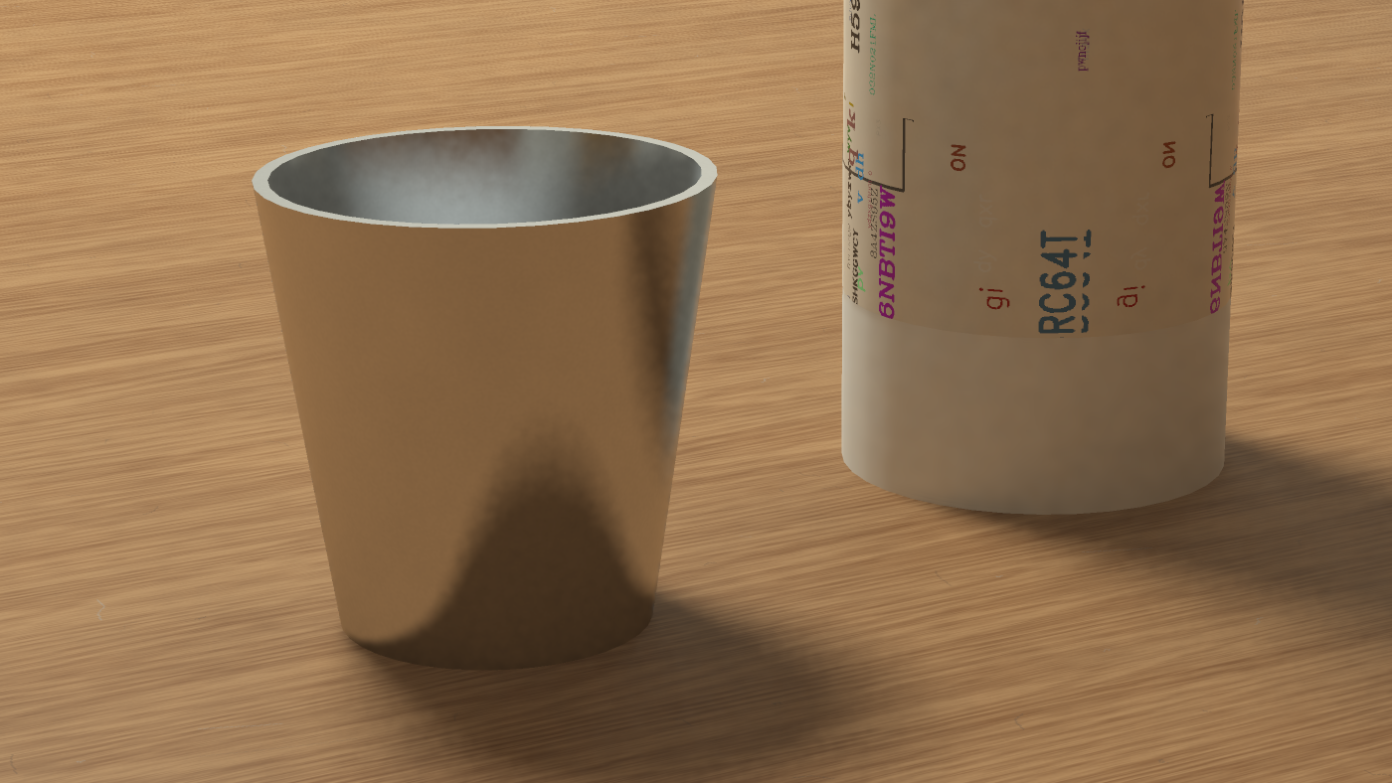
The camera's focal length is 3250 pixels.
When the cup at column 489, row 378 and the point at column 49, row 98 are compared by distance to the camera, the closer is the cup at column 489, row 378.
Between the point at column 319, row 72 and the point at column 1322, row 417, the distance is 21 inches.
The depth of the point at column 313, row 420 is 24 inches.
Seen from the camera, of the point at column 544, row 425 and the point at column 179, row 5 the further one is the point at column 179, row 5.
